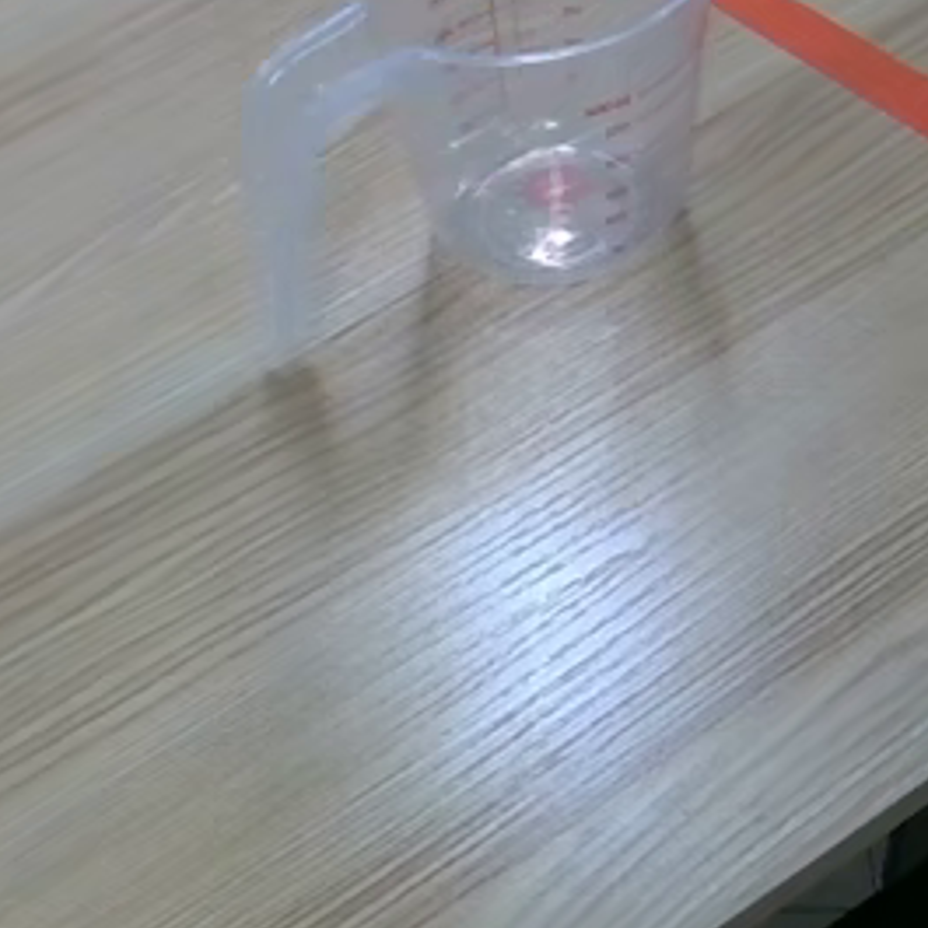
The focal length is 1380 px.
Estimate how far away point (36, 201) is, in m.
0.458
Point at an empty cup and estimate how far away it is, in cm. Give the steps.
Pixel: (537, 61)
Edges: (244, 123), (699, 65)
Size in the image = √((699 − 244)² + (123 − 65)²) = 459 px
Real size ≈ 11.4 cm
Distance = focal length × real size ÷ size in the image = 1380 × 11.4 ÷ 459 = 34.3 cm
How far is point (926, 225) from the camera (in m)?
0.380
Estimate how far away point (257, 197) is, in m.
0.360
